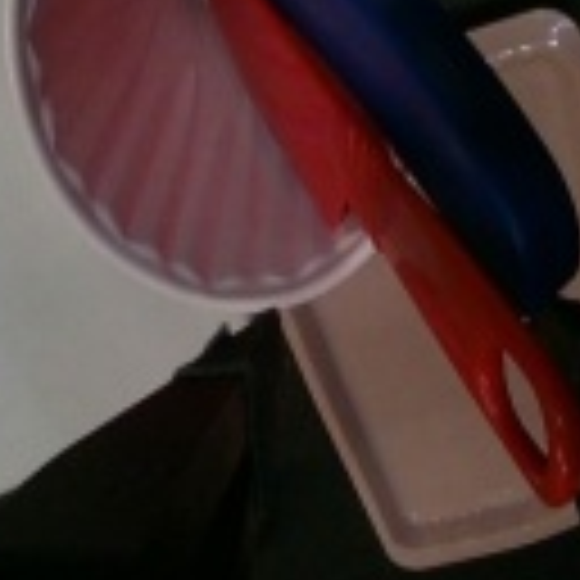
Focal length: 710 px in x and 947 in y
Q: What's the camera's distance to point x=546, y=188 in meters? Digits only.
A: 0.123
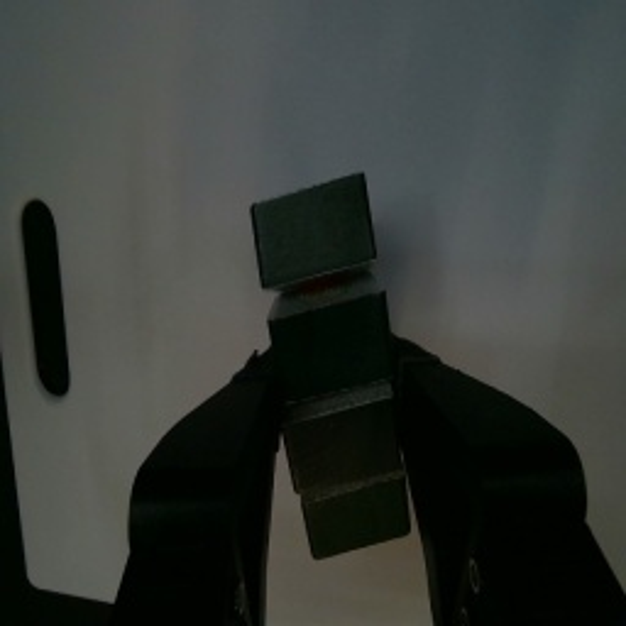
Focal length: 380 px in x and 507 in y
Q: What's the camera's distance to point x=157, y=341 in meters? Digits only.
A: 0.199
